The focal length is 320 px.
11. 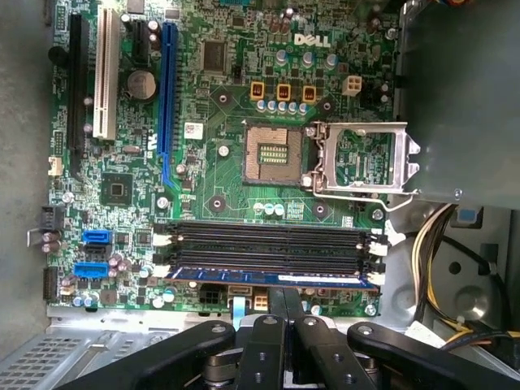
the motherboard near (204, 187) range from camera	0.23 m
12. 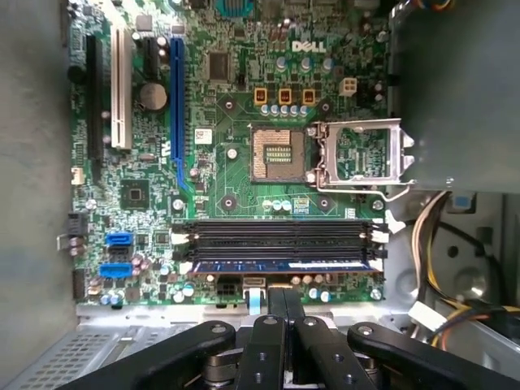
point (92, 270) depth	0.25 m
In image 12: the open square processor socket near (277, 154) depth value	0.25 m
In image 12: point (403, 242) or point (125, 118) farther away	Point (403, 242)
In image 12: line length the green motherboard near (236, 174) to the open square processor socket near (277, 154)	0.04 m
